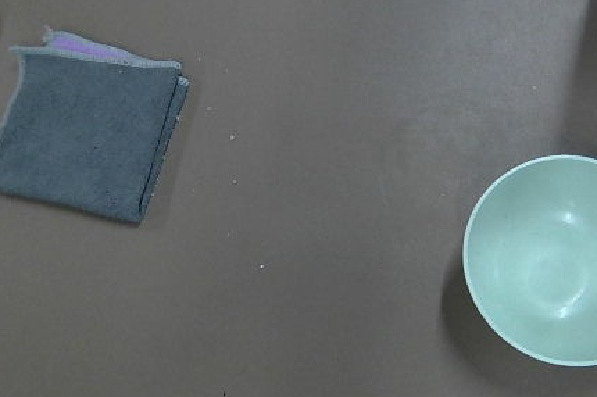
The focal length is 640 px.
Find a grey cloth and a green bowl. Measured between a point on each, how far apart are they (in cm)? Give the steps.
Grey cloth: pixel (81, 142), depth ≈ 47.7 cm
Green bowl: pixel (571, 257), depth ≈ 44.2 cm
Difference across the image ≈ 36.3 cm
Depth difference = 47.7 − 44.2 = 3.5 cm
Straight-line distance = √(difference across the image² + depth difference²) = √(36.3² + 3.5²) = 36.5 cm
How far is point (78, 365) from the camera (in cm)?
45.2
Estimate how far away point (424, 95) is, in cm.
48.5
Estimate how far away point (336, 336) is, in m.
0.450
